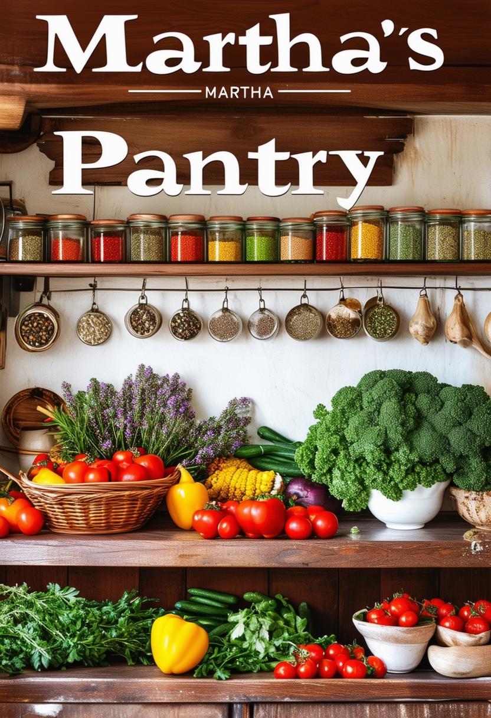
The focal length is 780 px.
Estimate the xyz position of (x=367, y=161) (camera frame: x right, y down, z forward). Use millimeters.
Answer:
(395, -636, 2506)

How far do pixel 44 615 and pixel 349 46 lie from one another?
5.94 ft

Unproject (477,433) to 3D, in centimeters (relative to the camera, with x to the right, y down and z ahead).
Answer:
(66, 21, 221)

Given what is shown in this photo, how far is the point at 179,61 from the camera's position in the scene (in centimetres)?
223

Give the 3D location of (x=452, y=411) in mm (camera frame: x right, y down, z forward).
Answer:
(593, 151, 2229)

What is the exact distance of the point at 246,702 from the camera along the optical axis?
2045 mm

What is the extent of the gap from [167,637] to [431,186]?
1637 mm

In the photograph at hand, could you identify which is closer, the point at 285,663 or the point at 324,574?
the point at 285,663

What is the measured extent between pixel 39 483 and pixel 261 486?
0.65m

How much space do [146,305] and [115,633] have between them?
102 cm

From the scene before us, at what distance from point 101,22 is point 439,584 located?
78.8 inches

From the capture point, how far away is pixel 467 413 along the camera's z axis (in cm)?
224

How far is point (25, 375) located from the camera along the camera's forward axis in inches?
102

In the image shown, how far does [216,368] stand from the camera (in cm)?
260

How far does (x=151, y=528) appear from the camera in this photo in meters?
2.32

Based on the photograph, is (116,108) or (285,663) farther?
(116,108)

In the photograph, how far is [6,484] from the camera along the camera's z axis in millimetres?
2395

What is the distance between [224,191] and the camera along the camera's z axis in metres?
2.28

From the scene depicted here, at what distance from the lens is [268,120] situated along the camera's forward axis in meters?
2.54

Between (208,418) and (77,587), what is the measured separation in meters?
0.69
